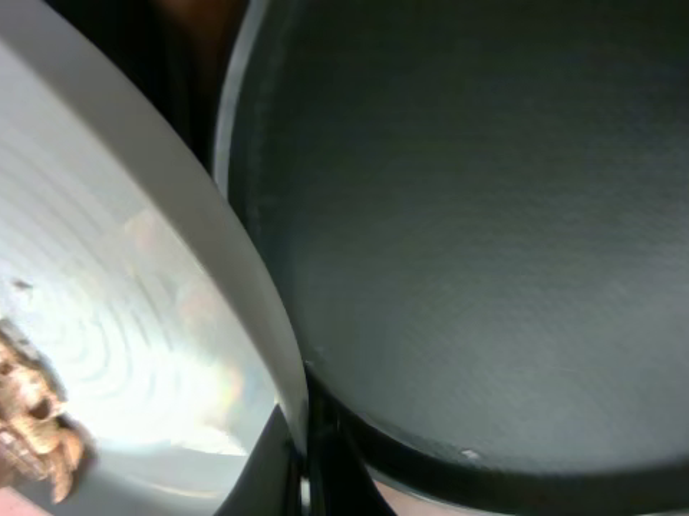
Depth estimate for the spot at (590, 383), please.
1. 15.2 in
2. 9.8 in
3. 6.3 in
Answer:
2
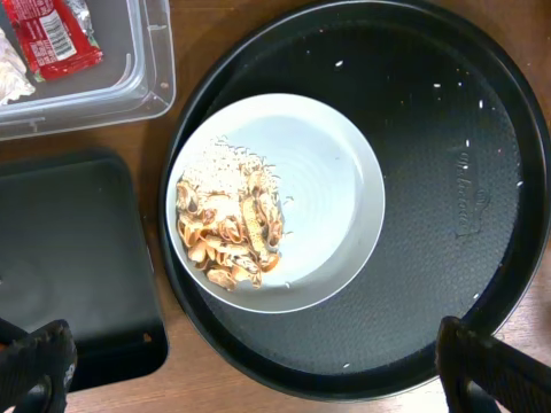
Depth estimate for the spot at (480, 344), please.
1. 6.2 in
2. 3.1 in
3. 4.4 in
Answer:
2
